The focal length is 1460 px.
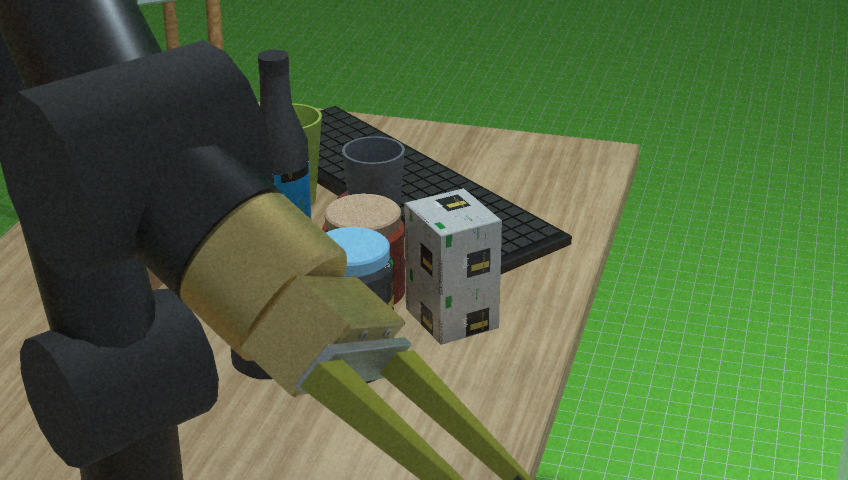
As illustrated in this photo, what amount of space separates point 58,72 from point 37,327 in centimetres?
73.9

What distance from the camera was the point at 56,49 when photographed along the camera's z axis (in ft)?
2.427

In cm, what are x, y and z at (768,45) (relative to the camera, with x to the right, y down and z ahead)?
(87.7, -49.5, 370.8)

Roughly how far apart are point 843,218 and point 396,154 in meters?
1.628

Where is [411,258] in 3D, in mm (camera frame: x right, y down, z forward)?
(-12, 18, 1410)

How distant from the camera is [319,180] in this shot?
168.3cm

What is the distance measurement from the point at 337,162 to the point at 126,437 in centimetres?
75.3

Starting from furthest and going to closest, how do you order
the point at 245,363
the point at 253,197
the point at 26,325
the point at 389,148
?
the point at 389,148 → the point at 26,325 → the point at 245,363 → the point at 253,197

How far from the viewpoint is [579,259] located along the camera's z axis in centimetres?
153.8

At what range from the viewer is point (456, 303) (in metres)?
1.382

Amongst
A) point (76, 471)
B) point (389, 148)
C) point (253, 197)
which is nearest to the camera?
point (253, 197)

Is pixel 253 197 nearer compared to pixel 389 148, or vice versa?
pixel 253 197

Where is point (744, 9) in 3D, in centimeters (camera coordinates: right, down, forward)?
(86.5, -62.2, 393.3)

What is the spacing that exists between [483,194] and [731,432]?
2.827 ft

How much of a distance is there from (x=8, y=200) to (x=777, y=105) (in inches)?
68.32

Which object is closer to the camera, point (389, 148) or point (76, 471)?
point (76, 471)

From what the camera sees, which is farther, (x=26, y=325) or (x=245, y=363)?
(x=26, y=325)

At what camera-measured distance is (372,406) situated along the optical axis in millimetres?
635

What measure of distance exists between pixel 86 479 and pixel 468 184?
2.351ft

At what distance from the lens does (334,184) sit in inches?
65.42

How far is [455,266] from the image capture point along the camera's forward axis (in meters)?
1.361

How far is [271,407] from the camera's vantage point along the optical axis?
51.56 inches

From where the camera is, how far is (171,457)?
1.042 meters
